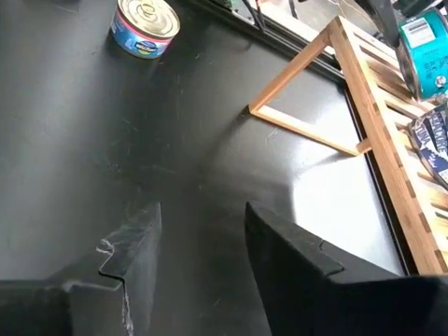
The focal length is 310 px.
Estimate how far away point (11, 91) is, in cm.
29.9
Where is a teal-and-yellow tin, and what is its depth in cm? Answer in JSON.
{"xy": [429, 57], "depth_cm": 26.8}
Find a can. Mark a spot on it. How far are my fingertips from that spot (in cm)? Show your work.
Where the fingertips would meet: pixel (209, 219), depth ≈ 10.9 cm
Can: pixel (146, 22), depth ≈ 38.0 cm
Ahead = object depth - fingertip depth = 38.0 - 10.9 = 27.1 cm
Right of the fingertips ≈ -5.3 cm
Down from the fingertips ≈ -20.0 cm
Distance = √(ahead² + right² + down²) = √(27.1² + (-5.3)² + (-20.0)²) = 34.1 cm
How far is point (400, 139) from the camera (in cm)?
26.1
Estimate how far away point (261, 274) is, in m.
0.090
